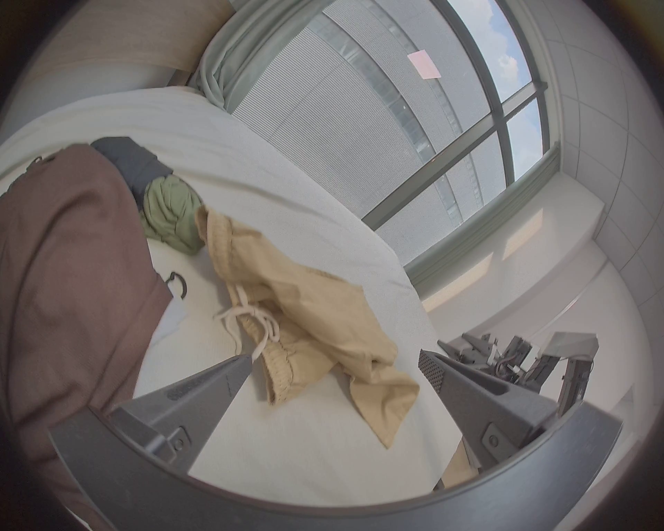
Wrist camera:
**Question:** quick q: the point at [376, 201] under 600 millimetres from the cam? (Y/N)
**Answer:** N

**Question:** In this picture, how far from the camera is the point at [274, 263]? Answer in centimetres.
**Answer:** 19.7 centimetres

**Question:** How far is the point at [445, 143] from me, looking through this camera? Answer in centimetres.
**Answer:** 113.4 centimetres

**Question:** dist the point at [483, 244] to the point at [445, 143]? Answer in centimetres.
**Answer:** 125.4 centimetres

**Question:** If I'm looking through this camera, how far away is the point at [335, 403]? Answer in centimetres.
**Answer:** 23.8 centimetres

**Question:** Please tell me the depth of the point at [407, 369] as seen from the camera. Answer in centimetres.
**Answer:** 45.8 centimetres

